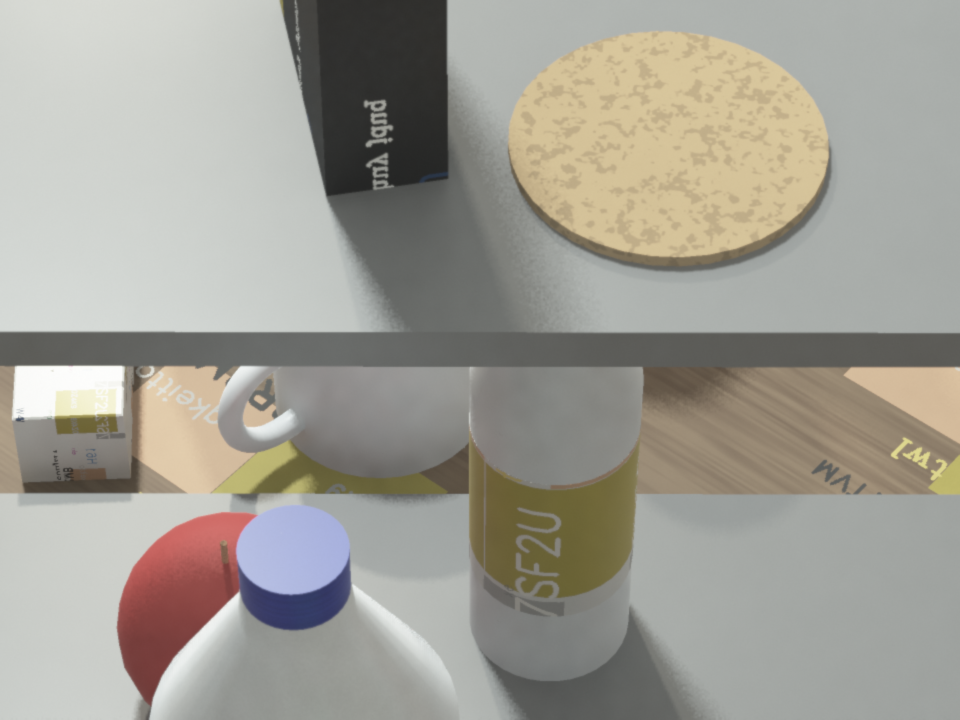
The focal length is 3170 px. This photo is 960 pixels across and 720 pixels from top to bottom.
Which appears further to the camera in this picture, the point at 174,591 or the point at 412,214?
the point at 174,591

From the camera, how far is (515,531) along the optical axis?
1.110 metres

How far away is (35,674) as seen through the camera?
1174 mm

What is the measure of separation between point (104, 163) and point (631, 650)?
1.068 feet

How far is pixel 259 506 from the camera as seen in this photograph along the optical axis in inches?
48.30

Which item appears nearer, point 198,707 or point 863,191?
point 198,707

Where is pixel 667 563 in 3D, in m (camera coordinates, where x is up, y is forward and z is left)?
(-0.078, 1.209, -0.072)

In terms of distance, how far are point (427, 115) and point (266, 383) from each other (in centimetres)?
37.1

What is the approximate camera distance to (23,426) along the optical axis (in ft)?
4.028

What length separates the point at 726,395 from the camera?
128.5cm

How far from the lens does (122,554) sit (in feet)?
3.973

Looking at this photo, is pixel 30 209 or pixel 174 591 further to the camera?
pixel 174 591

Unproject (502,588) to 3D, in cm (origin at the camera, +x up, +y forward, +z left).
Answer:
(-8.2, 114.0, -0.8)

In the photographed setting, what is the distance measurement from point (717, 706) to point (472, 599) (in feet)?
0.323

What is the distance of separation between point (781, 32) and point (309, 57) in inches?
6.28

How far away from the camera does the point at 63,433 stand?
4.042 feet

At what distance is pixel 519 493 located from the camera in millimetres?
1094
